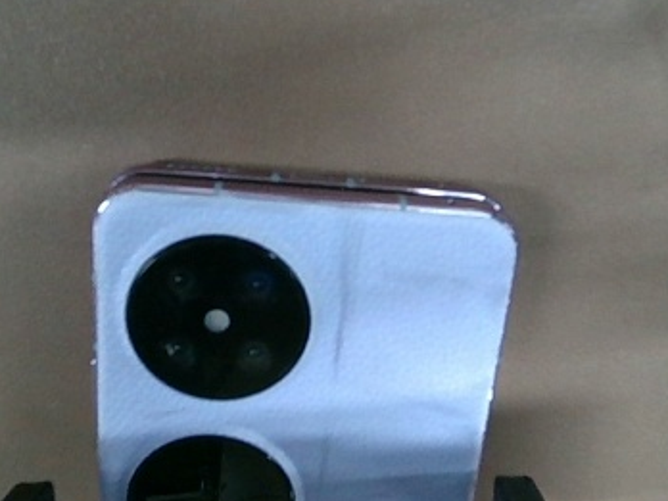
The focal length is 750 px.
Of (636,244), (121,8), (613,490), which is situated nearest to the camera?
(121,8)

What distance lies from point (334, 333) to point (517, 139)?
4.8 centimetres

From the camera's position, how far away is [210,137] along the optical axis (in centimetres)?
13.4

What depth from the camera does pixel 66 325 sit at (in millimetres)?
146

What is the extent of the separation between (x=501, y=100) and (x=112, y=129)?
70mm

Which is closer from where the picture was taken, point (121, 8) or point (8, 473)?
point (121, 8)

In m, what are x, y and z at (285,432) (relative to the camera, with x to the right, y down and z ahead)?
(-0.009, 0.034, 0.140)

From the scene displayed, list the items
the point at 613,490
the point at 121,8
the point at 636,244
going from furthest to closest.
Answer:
1. the point at 613,490
2. the point at 636,244
3. the point at 121,8

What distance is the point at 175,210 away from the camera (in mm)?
125

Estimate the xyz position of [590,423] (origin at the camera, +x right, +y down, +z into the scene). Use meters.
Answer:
(0.054, 0.037, 0.159)

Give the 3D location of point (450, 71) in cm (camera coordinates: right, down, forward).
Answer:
(2.1, -3.2, 13.1)

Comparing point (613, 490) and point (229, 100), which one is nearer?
point (229, 100)

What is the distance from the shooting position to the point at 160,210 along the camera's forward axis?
4.92 inches

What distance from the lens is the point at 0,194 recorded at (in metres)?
0.136

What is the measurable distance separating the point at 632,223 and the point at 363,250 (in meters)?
0.054

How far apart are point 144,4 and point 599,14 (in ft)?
0.258

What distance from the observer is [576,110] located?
134 mm

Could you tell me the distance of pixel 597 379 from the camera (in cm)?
15.5

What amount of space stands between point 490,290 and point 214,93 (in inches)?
2.37

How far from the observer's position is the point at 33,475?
15.9cm

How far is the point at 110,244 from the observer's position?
127 mm

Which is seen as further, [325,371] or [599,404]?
[599,404]

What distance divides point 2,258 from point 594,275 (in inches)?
4.50
